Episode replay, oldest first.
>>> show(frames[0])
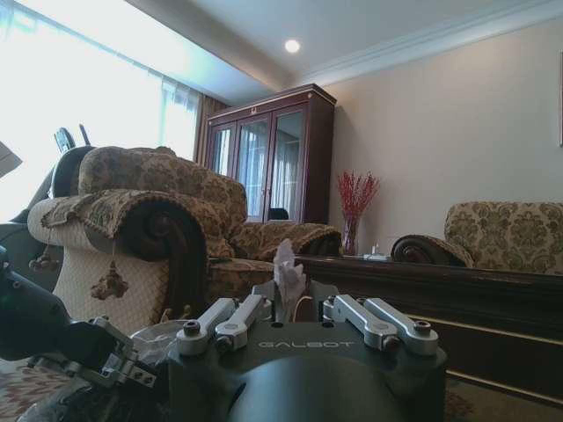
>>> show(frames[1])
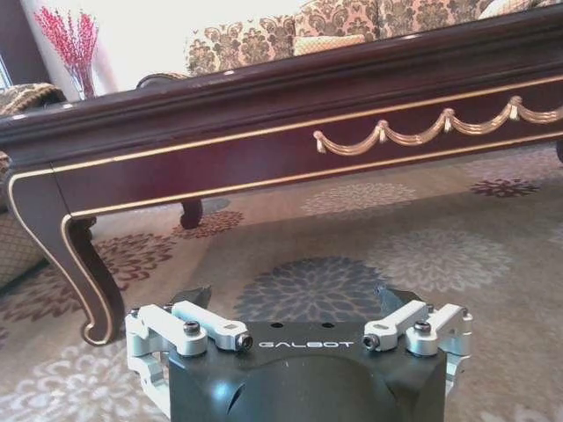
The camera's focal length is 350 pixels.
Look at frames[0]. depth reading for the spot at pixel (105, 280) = 0.97 meters
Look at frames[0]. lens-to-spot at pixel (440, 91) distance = 2.89 meters
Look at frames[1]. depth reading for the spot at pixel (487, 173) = 1.41 meters
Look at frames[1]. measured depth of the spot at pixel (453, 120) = 0.58 meters
